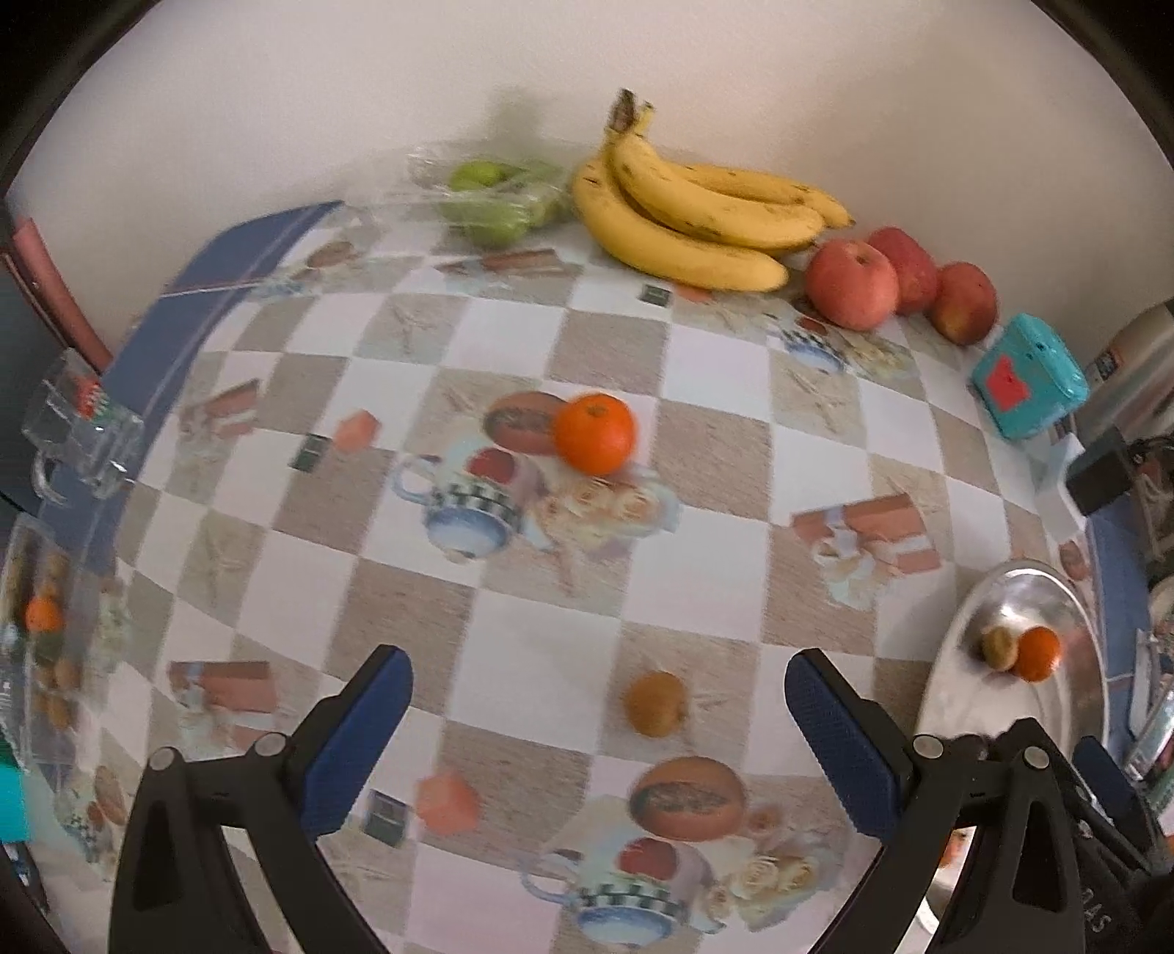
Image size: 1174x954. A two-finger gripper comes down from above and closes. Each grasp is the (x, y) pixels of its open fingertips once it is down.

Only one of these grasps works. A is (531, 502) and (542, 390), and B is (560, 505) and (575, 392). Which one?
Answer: B

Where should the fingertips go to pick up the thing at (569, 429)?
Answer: [[533, 445], [656, 451]]

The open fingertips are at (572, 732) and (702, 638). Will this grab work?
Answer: Yes

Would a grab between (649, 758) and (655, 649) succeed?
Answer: Yes

